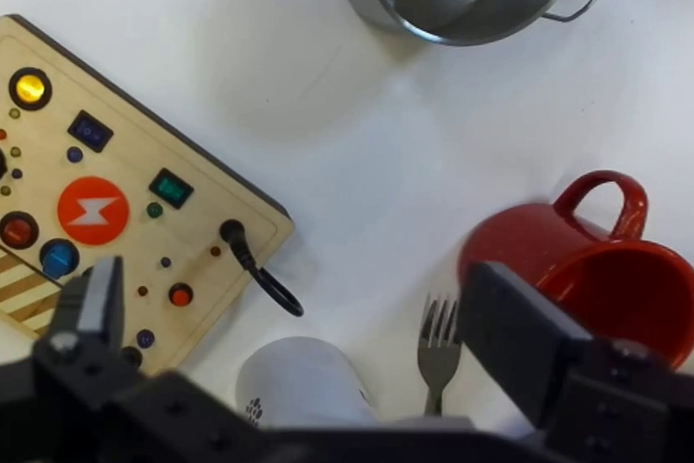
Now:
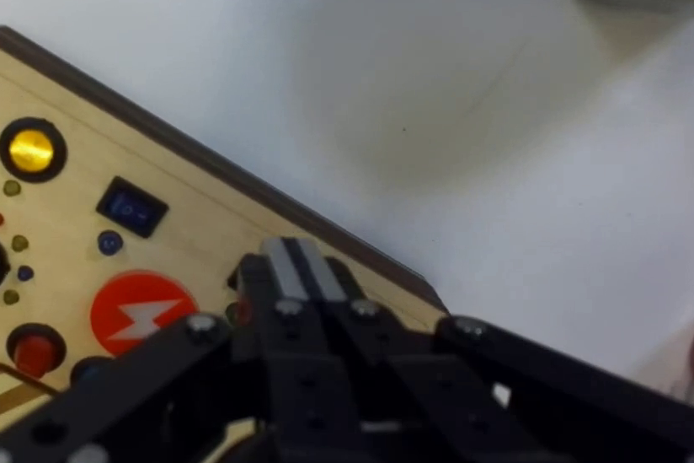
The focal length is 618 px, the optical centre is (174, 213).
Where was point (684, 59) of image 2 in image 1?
[432, 67]
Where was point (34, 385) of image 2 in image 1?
[15, 257]
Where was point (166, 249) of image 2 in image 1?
[110, 161]
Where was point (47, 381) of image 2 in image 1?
[23, 256]
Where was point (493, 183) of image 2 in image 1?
[324, 140]
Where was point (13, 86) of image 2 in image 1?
[23, 46]
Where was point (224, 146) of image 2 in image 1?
[154, 104]
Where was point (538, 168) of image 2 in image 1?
[351, 132]
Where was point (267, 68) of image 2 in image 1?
[182, 54]
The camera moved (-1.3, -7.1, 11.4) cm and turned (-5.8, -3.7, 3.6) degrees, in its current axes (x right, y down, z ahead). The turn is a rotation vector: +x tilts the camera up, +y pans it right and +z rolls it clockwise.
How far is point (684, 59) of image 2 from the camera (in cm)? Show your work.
In image 1: (432, 67)
Lens distortion: small
Without the rotation = (432, 67) rotated by (5.8, 3.7, -3.6) degrees = (477, -25)
Shift in x = 477 - 684 = -207 px
Pixels from centre = 477 - 174 = 303 px
Depth = (focal length * move right - pixels from centre * move ahead) / shift = (618 * (-1.3) - 303 * 11.4) / (-207) = (-803.4 - 3454.2) / (-207) = -4257.6 / (-207) = 20.6 cm
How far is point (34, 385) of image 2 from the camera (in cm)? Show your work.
In image 1: (15, 257)
Lens distortion: small
Without the rotation = (15, 257) rotated by (5.8, 3.7, -3.6) degrees = (58, 203)
Shift in y = 203 - 385 = -182 px
Pixels from centre = 203 - 213 = -10 px
Depth = (focal length * move down - pixels from centre * move ahead) / shift = (618 * (-7.1) - (-10) * 11.4) / (-182) = (-4387.8 - (-114)) / (-182) = -4273.8 / (-182) = 23.5 cm
